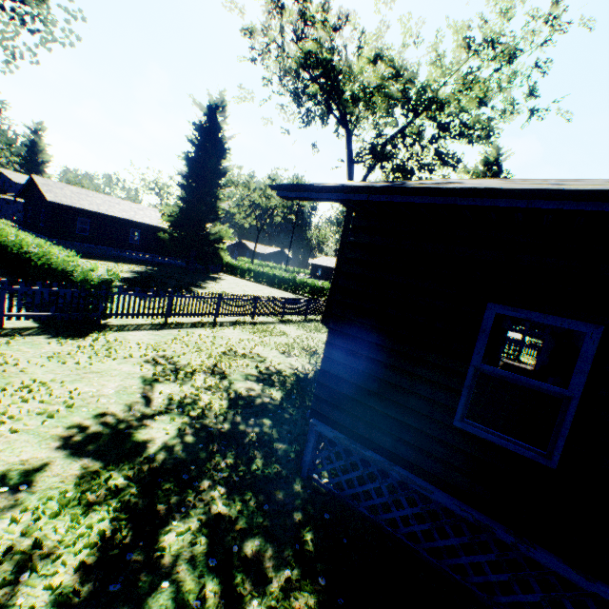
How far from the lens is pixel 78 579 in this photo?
3066mm

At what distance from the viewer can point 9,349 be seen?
24.8ft

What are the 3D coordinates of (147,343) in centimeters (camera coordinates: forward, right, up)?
(979, -506, -127)

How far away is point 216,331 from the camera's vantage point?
1302cm

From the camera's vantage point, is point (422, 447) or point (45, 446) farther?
point (45, 446)

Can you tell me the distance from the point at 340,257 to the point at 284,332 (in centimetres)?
677

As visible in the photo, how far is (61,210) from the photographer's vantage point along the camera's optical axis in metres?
29.0

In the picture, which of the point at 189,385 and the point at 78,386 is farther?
the point at 189,385

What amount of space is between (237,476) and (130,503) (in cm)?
150

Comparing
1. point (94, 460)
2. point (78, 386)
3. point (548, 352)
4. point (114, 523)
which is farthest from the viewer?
point (548, 352)

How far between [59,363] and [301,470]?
6442 millimetres

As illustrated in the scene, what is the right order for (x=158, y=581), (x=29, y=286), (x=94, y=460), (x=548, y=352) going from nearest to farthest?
(x=158, y=581) → (x=94, y=460) → (x=29, y=286) → (x=548, y=352)

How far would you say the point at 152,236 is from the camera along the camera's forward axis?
119ft

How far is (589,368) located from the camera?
3.12 metres

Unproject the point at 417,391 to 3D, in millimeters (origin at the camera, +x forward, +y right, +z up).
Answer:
(4133, 1530, -1182)

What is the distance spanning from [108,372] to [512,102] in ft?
67.3

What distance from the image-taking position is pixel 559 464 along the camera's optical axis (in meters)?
3.25

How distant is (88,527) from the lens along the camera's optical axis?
3.58 meters

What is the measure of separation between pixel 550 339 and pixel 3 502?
1466 centimetres

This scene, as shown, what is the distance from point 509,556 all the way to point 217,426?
493 cm

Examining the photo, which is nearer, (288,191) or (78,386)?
(288,191)

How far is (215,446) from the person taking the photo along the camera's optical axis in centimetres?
553

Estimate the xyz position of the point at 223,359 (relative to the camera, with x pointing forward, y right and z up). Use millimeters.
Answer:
(9984, -2668, -1794)
